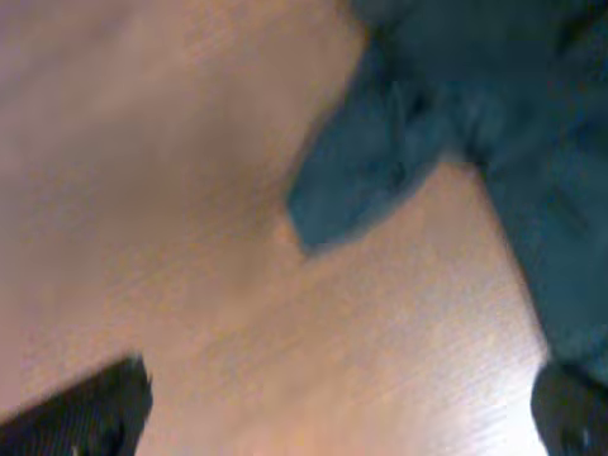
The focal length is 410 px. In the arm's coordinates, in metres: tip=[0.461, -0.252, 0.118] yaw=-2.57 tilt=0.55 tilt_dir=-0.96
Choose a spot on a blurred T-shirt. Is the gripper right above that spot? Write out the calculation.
Blurred T-shirt: at (598, 217)
Spot straight below the gripper: (346, 319)
Offset right in the image ~ 0.134 m
Offset up in the image ~ 0.055 m
Image right, in the arm's axes = (cos(yaw), sin(yaw)) = (cos(-2.57), sin(-2.57)) = (-0.841, -0.541)
Image up, in the arm's axes = (-sin(yaw), cos(yaw)) = (0.541, -0.841)
Move = offset right * image right + offset up * image up = 0.134 * (-0.841, -0.541) + 0.055 * (0.541, -0.841) = (-0.083, -0.119) m
Goal = tip + move = (0.461, -0.252) + (-0.083, -0.119) = (0.378, -0.371) m
Distance to move = sqrt((-0.083)**2 + (-0.119)**2) = 0.145 m
Lined up (within 0.02 m)? 0.145 >= 0.02, so no
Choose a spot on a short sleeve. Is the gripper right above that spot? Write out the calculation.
Short sleeve: at (364, 171)
Spot straight below the gripper: (346, 319)
Offset right in the image ~ 0.010 m
Offset up in the image ~ 0.080 m
Image right, in the arm's axes = (cos(yaw), sin(yaw)) = (cos(-2.57), sin(-2.57)) = (-0.841, -0.541)
Image up, in the arm's axes = (-sin(yaw), cos(yaw)) = (0.541, -0.841)
Move = offset right * image right + offset up * image up = 0.010 * (-0.841, -0.541) + 0.080 * (0.541, -0.841) = (0.035, -0.073) m
Goal = tip + move = (0.461, -0.252) + (0.035, -0.073) = (0.496, -0.325) m
Distance to move = sqrt(0.035**2 + (-0.073)**2) = 0.081 m
Lined up (within 0.02 m)? 0.081 >= 0.02, so no
